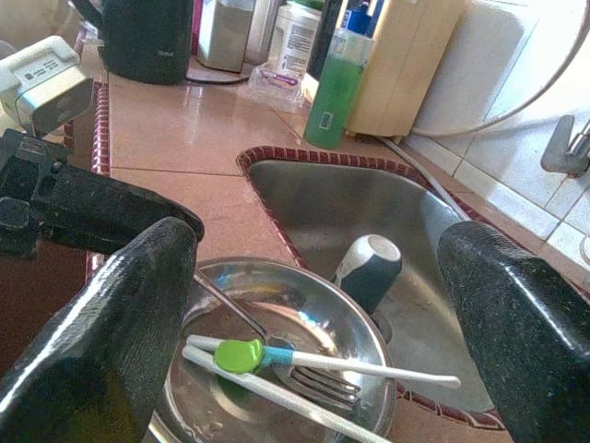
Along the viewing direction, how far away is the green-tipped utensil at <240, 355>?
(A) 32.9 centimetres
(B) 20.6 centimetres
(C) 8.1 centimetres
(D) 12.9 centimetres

(B)

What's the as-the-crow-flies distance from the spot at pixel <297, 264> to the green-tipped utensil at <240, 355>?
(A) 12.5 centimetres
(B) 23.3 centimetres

(A)

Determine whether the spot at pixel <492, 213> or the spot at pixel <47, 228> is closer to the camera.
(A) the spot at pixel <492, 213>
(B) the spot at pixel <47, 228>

(B)

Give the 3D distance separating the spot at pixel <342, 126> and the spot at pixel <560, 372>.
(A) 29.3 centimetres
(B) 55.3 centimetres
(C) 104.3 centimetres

(B)

